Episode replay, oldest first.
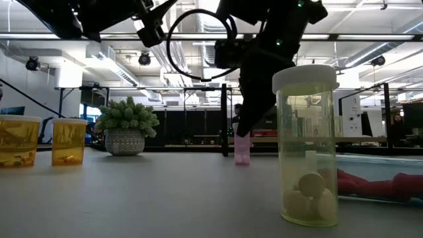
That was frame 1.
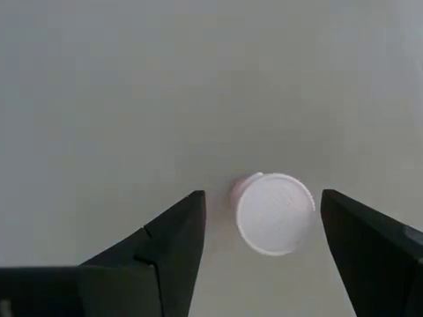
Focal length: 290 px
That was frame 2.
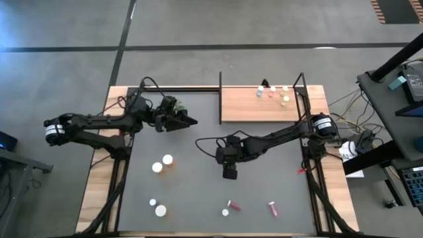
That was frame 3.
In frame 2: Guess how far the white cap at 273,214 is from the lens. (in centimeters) 9.1 cm from the camera.
